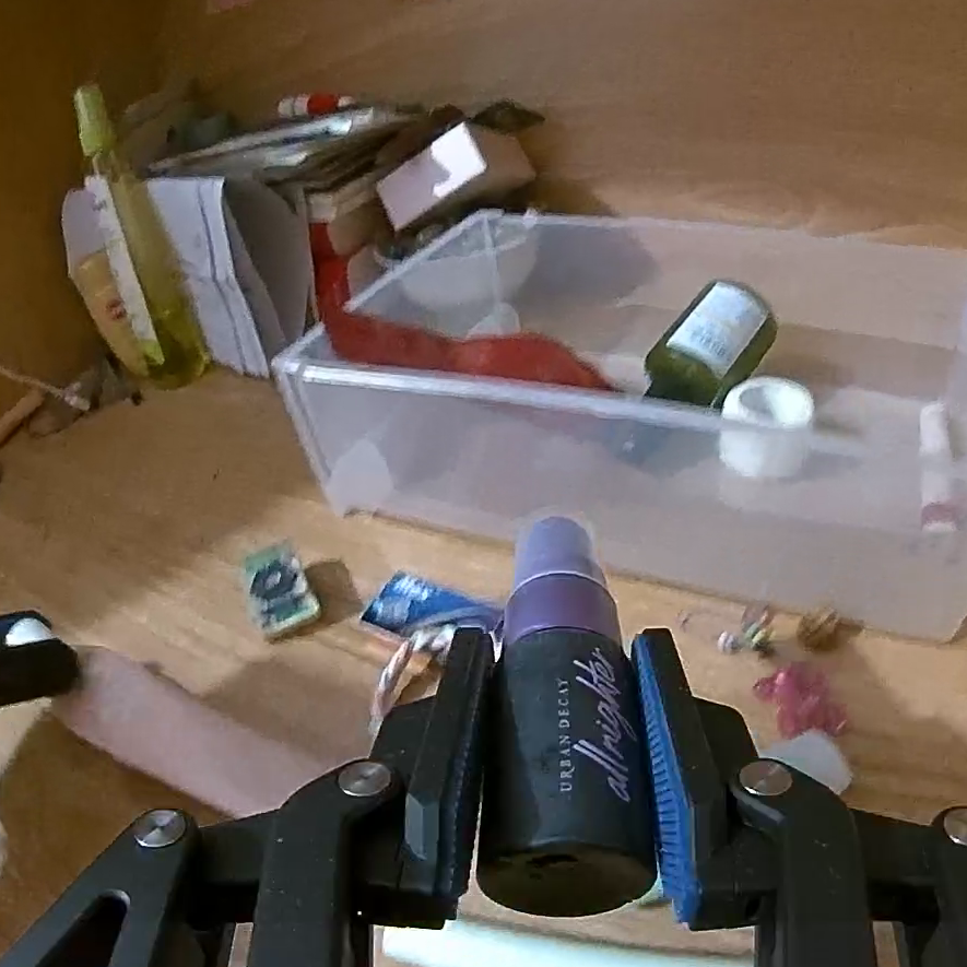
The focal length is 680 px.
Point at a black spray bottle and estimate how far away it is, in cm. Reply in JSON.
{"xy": [567, 742], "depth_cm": 8.9}
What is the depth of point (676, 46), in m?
0.33
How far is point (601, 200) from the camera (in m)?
0.41
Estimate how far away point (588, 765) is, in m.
0.09
